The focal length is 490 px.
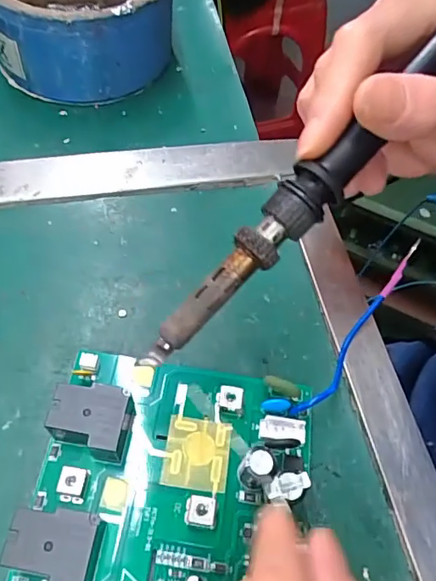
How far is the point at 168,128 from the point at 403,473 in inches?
9.40

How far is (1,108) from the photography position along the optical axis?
12.40 inches

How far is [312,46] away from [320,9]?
0.093 m

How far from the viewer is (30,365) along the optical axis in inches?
9.20

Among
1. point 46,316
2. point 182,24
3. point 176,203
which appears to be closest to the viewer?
point 46,316

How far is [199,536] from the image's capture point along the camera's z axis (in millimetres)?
200

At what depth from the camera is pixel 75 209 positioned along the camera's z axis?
0.919 feet

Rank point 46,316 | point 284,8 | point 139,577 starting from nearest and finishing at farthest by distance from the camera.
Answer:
point 139,577 → point 46,316 → point 284,8

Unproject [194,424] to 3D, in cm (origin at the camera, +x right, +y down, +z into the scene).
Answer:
(-1.1, 6.1, 22.2)

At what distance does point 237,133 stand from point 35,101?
0.449ft

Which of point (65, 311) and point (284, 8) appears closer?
point (65, 311)

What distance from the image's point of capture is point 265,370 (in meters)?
0.243

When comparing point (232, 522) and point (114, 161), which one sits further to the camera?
point (114, 161)

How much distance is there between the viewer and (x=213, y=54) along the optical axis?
14.11 inches

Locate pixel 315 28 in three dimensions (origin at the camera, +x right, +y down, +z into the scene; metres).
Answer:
(0.217, -0.589, 1.098)

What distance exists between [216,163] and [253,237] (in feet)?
0.442

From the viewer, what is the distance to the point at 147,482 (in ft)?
0.681

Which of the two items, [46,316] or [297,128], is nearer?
[46,316]

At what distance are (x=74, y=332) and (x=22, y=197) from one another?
92 millimetres

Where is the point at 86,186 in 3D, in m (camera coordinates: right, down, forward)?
(-0.078, -0.061, 0.283)

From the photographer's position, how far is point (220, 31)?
1.181 feet

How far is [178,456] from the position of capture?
21.5cm
